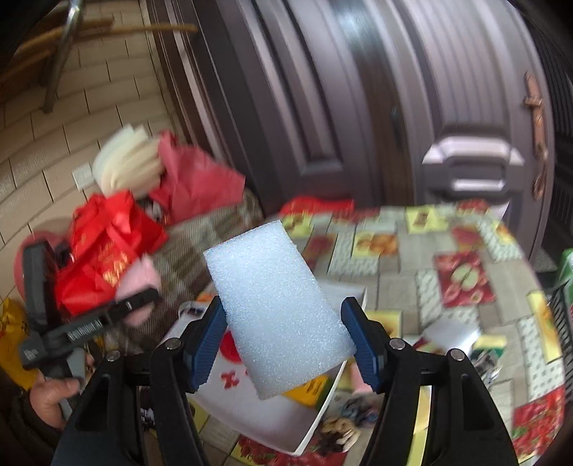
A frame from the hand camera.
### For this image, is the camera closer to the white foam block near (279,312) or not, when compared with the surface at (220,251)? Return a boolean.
true

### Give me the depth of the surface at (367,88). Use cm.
about 53.6 cm

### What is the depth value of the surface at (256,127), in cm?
about 89.3 cm

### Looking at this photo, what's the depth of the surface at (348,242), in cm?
about 57.5 cm

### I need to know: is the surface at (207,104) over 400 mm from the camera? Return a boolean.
true

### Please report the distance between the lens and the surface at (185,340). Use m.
about 0.074 m

